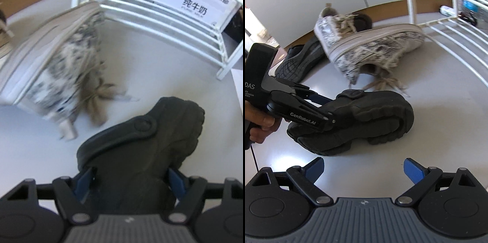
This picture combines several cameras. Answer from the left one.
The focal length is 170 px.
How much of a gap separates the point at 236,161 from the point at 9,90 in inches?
15.74

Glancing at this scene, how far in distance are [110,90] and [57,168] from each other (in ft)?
0.518

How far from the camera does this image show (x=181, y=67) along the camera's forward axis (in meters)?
0.364

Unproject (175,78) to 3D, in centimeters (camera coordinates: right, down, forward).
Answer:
(11.8, -9.4, 34.0)

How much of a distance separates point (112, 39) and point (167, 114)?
28.7cm

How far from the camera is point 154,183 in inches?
4.45

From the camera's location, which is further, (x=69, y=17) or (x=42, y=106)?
(x=69, y=17)

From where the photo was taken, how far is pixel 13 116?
23.8cm

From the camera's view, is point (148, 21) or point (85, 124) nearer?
point (85, 124)

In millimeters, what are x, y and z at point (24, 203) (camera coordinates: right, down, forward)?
(-46, 38, 61)

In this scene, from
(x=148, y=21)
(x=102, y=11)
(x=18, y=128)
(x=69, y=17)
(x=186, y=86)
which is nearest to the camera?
(x=69, y=17)

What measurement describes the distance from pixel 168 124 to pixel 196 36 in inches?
18.13

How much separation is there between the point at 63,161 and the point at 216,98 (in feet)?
1.143

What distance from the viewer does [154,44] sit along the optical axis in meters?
0.383

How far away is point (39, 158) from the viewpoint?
0.709 ft

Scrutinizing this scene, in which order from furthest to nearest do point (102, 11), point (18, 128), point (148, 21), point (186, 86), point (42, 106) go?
point (148, 21)
point (186, 86)
point (102, 11)
point (18, 128)
point (42, 106)

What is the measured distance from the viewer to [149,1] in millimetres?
497

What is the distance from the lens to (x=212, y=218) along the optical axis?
0.051 m

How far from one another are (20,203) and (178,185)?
0.320 feet

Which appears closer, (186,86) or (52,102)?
(52,102)

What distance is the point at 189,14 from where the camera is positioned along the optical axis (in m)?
0.480

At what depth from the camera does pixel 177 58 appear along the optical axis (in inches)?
14.83

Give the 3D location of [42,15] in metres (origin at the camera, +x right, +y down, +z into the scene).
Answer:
(-0.240, -0.322, 0.380)
